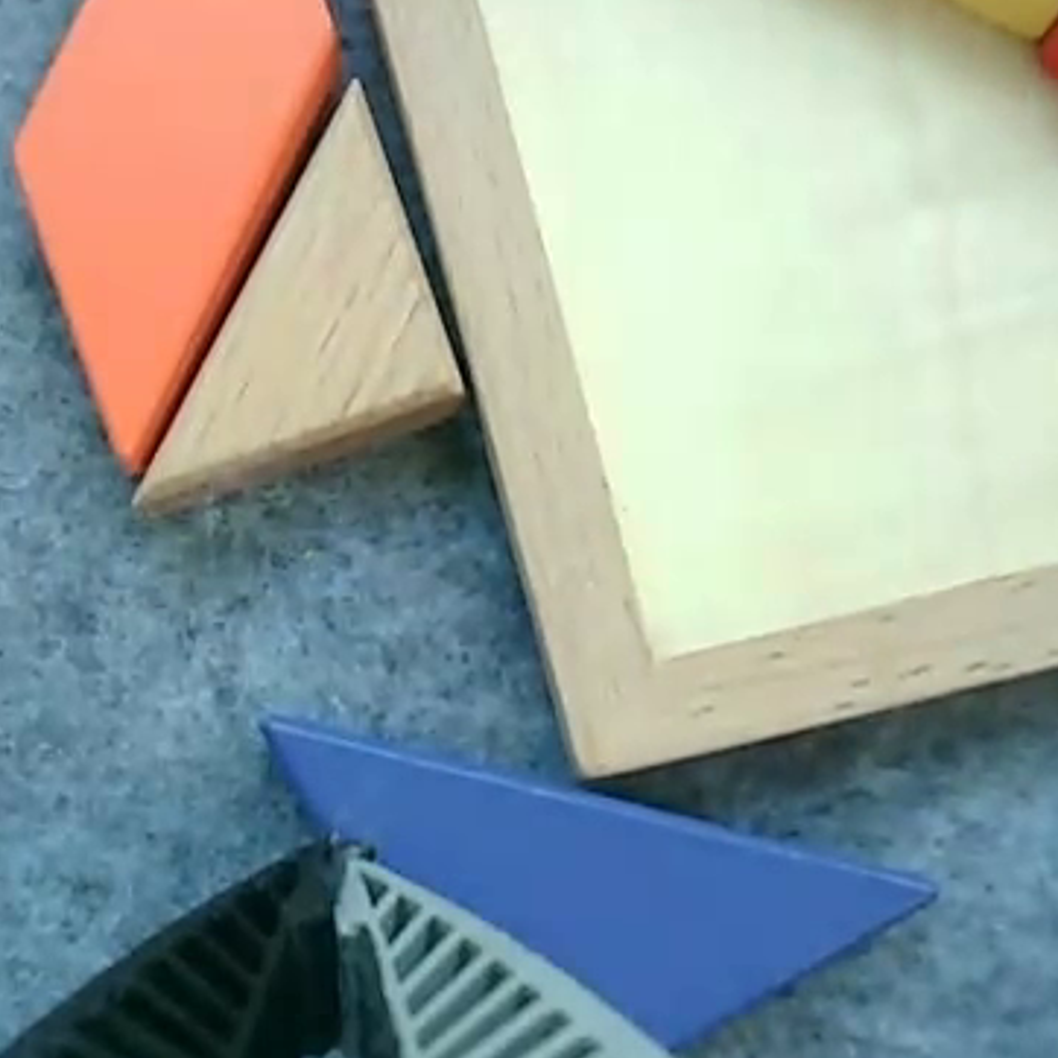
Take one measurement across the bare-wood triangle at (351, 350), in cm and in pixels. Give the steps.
Physical size ≈ 2.4 cm
Edge pixels: (239, 291), (459, 407)
Size in the image = sqrt((459 - 239)^2 + (407 - 291)^2) = 249 px
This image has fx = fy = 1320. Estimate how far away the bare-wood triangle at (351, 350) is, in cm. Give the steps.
Depth = focal length * physical size / size in the image = 1320 * 2.4 / 249 = 12.7 cm
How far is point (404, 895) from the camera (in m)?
0.115
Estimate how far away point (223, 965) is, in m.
0.108
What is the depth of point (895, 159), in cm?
13.2
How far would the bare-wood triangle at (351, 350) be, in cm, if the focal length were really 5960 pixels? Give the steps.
Depth = focal length * physical size / size in the image = 5960 * 2.4 / 249 = 57.4 cm
